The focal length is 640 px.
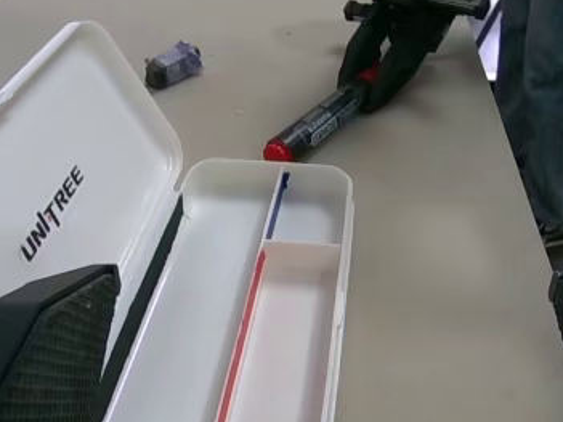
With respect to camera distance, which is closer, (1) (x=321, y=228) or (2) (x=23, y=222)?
(2) (x=23, y=222)

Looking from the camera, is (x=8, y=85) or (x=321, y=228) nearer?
(x=8, y=85)

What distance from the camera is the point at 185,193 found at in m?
0.33

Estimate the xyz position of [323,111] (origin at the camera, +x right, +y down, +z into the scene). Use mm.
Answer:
(24, -57, 368)

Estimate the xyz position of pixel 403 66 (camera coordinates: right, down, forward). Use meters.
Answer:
(0.075, -0.089, 0.394)

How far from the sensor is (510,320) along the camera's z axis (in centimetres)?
26.5

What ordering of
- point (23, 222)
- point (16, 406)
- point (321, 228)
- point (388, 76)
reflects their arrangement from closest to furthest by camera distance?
point (16, 406)
point (23, 222)
point (321, 228)
point (388, 76)

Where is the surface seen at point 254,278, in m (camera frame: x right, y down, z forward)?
(-0.012, 0.030, 0.281)

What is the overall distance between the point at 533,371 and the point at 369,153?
16.3cm

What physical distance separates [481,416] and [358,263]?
9.1cm

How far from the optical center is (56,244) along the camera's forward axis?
0.23 metres

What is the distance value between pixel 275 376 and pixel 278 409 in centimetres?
1.6

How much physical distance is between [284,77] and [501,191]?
0.17 metres

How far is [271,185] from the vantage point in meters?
0.34

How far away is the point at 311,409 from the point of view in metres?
0.23

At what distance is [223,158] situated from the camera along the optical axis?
363 millimetres

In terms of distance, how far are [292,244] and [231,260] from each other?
30 millimetres

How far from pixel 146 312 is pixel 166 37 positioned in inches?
11.06

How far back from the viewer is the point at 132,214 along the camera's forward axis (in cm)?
27.6

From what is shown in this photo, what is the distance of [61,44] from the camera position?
0.26 m

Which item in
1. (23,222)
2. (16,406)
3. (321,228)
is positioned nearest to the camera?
(16,406)

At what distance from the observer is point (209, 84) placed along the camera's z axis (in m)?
0.43

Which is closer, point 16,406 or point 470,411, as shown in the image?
point 16,406
